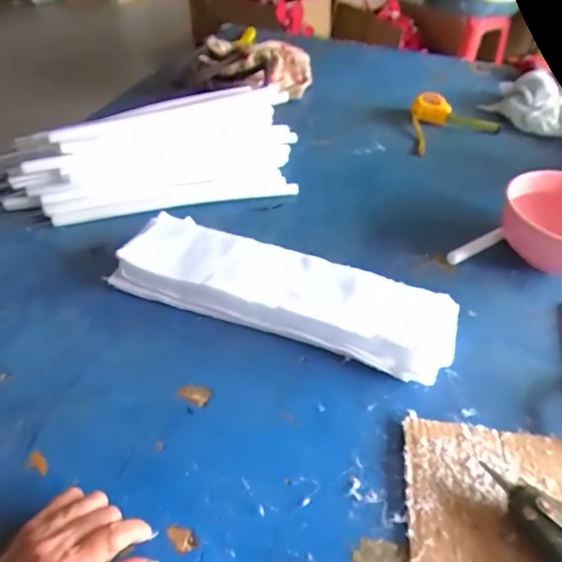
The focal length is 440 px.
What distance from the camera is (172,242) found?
1.678 ft

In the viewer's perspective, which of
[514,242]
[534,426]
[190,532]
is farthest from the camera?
[514,242]

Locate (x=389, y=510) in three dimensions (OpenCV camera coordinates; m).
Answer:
(0.085, 0.180, 0.345)

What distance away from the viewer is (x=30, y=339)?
465 millimetres

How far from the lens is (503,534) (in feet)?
1.077

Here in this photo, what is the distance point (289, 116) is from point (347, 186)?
22.0 cm

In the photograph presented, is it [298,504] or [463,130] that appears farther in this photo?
[463,130]

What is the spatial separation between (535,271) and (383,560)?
0.398 m

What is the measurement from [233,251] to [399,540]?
0.321 m

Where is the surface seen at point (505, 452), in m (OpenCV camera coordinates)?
(0.191, 0.146, 0.375)

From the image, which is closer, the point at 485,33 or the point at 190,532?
the point at 190,532

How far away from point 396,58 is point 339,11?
3.087 ft

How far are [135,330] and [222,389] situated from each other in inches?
4.82

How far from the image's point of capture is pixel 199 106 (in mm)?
631

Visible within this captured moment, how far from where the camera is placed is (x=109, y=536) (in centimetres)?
28.7

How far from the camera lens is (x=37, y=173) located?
0.586 m

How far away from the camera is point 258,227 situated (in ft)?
1.991

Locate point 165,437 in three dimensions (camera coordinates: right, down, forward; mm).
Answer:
(-102, 138, 390)

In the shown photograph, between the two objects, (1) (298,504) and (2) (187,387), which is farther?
(2) (187,387)

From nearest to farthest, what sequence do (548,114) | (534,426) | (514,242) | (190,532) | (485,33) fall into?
(190,532) → (534,426) → (514,242) → (548,114) → (485,33)

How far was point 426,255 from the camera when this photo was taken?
55.8 centimetres

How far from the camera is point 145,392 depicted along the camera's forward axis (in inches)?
16.70

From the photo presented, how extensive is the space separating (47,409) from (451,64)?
103.1 centimetres
